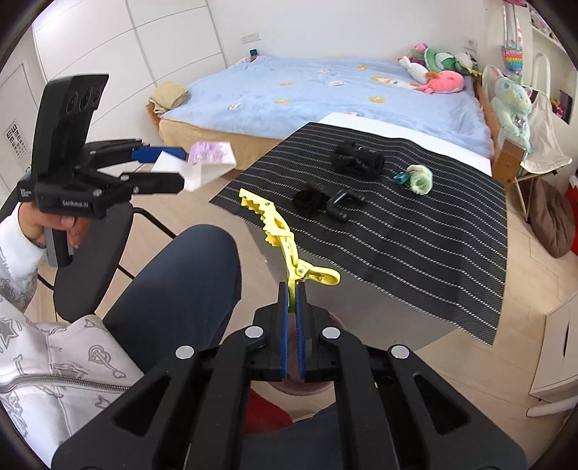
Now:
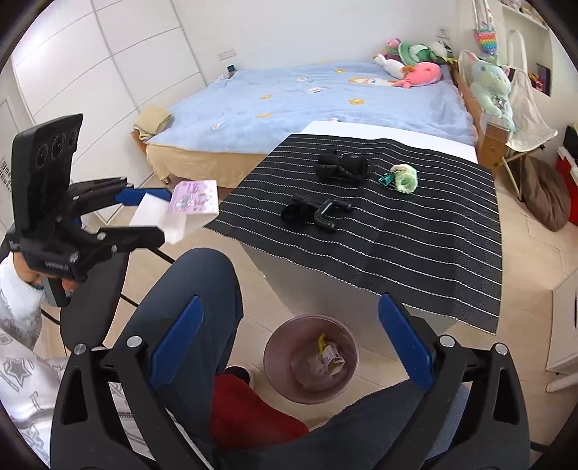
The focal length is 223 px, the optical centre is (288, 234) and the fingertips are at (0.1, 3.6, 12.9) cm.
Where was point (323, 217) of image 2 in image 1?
[335, 206]
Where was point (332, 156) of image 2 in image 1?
[350, 148]
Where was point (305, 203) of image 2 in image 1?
[318, 190]
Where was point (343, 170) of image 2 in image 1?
[359, 163]
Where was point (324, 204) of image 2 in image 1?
[337, 194]
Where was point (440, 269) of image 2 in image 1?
[445, 273]
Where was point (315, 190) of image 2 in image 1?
[329, 179]
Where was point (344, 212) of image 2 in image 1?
[356, 204]
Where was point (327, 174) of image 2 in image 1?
[343, 164]
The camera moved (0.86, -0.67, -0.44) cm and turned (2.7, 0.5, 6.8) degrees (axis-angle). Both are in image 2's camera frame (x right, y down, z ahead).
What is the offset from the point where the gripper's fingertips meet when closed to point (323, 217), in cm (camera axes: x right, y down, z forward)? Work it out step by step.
Match in image 1: (335, 206)
Lens distortion: small
With the camera's turn undone = (335, 206) rotated by (-2.7, -0.5, -6.8) degrees = (330, 211)
Shift in x = 330 - 323 = 7 px, too small to triangulate
Depth ~ 27.5 cm
Right of the camera = (x - centre x) * depth / focal length = (323 - 288) * 27.5 / 223 = 4.3 cm
Down from the camera = (y - centre y) * depth / focal length = (217 - 234) * 27.5 / 223 = -2.1 cm
From the fingertips = (right, down, depth) - fingertips = (4.3, -2.1, 27.5) - (0.1, 3.6, 12.9) = (4.2, -5.7, 14.6) cm
Between the fingers? no
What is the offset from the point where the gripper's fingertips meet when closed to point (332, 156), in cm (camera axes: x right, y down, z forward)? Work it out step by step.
Match in image 1: (350, 148)
Lens distortion: small
With the camera's turn undone = (350, 148) rotated by (-2.7, -0.5, -6.8) degrees = (337, 154)
Shift in x = 337 - 332 = 5 px, too small to triangulate
Depth ~ 31.3 cm
Right of the camera ~ 6.5 cm
Down from the camera ~ -11.7 cm
From the fingertips = (right, down, depth) - fingertips = (6.5, -11.7, 31.3) - (0.1, 3.6, 12.9) = (6.4, -15.3, 18.4) cm
Between the fingers? no
